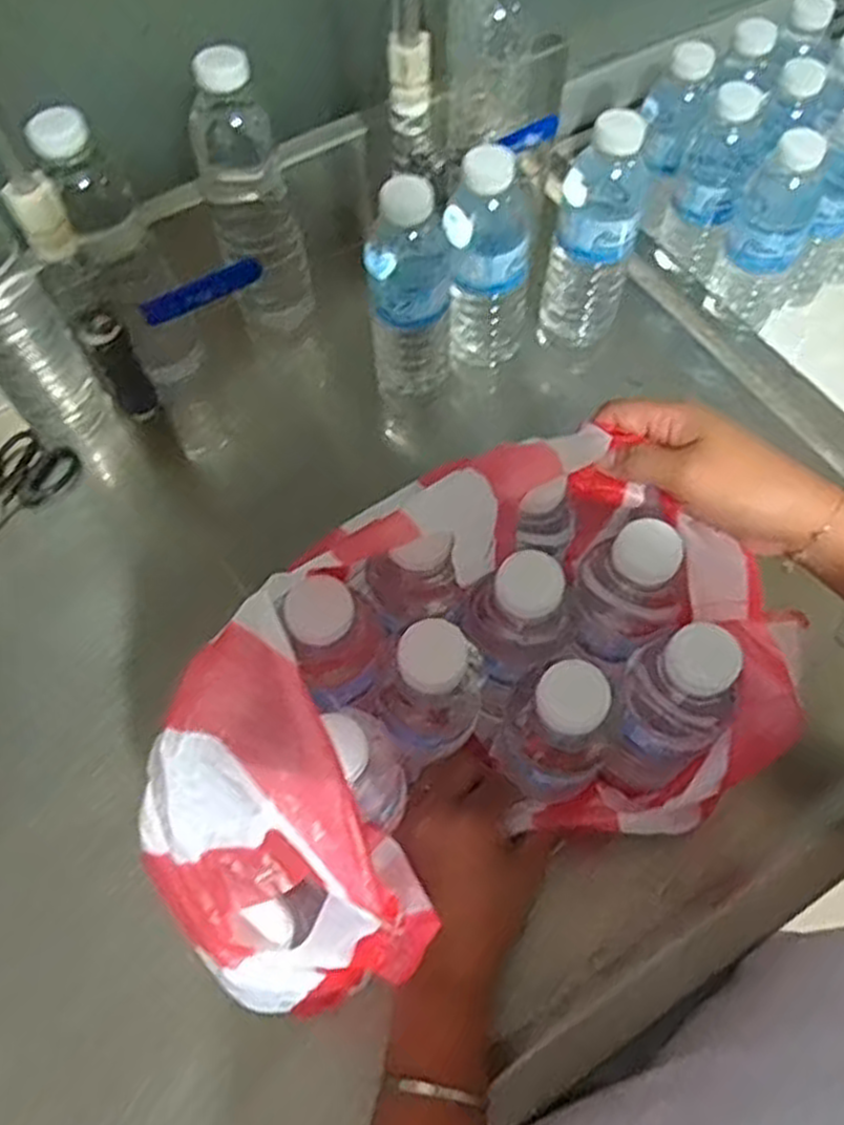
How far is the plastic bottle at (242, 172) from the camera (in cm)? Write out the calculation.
Opposite edges: (205, 46), (288, 337)
True size ≈ 21.4 cm
Size in the image = √((288 - 205)² + (337 - 46)²) = 303 px
Focal length ≈ 820 px
Distance = focal length · true size / size in the image = 820 · 21.4 / 303 = 57.9 cm
